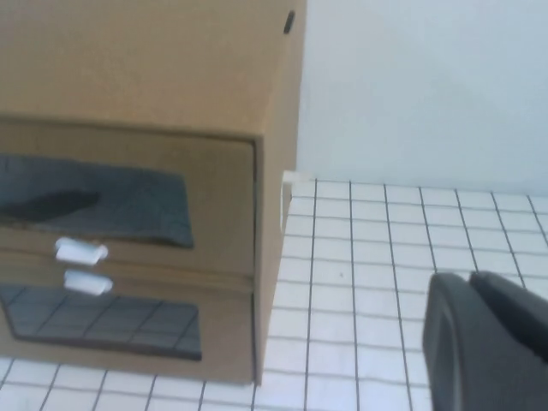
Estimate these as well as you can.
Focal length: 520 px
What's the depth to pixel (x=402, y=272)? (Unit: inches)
24.8 in

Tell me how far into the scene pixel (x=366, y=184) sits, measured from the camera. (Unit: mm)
774 mm

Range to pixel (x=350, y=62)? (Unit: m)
0.663 m

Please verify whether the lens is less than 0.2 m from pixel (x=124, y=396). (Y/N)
N

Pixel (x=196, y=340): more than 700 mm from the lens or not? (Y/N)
N

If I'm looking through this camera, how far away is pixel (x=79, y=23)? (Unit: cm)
46.8 cm

